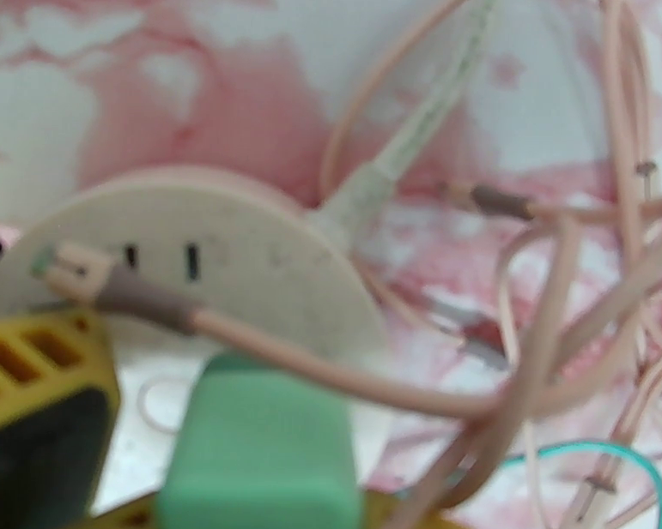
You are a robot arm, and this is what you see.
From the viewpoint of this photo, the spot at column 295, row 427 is 7.7 centimetres away.
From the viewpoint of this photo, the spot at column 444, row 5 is 13.4 centimetres away.
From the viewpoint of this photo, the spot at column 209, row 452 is 6.9 centimetres away.
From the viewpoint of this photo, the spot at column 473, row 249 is 15.4 centimetres away.
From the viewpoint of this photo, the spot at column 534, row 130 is 14.7 centimetres away.
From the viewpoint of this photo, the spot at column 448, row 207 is 14.9 centimetres away.
